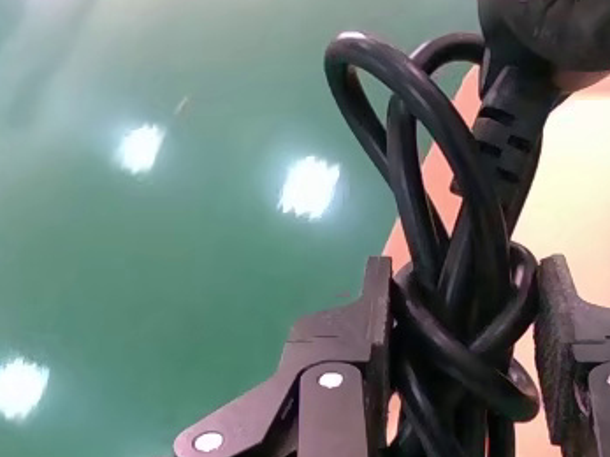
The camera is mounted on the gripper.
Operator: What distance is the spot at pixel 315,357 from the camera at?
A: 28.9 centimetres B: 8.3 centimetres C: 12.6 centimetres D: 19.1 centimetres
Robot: C
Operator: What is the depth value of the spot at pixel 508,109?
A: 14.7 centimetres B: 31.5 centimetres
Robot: A
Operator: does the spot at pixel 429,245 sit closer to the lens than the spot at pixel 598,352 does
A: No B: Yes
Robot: A
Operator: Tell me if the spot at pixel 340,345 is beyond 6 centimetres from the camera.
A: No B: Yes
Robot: B
